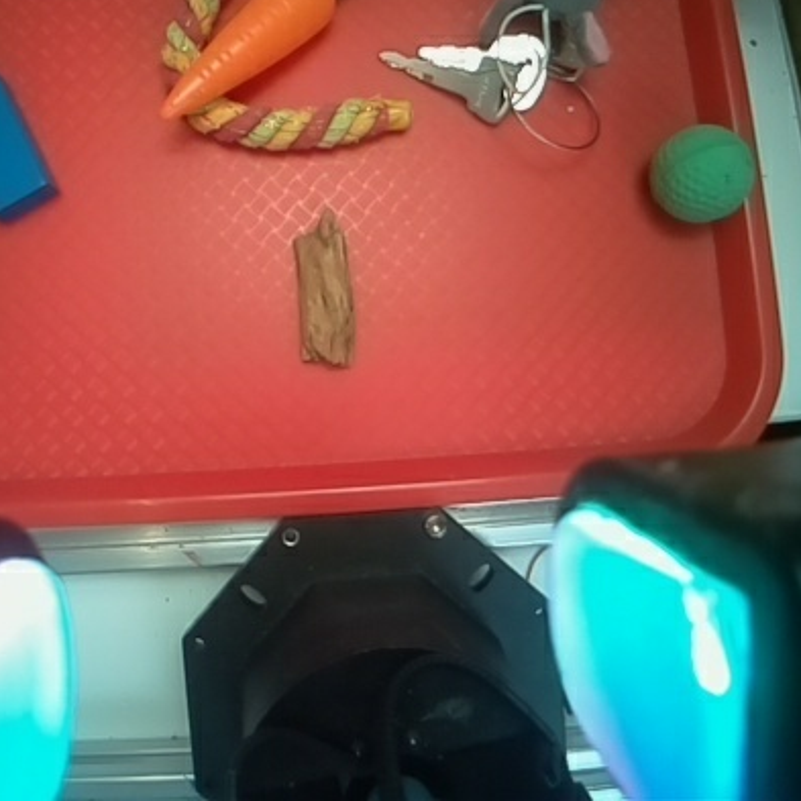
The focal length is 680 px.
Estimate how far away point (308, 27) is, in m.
0.282
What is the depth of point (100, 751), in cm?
27.5
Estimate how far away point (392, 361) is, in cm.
29.2
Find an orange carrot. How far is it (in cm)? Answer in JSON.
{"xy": [292, 7], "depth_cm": 27.5}
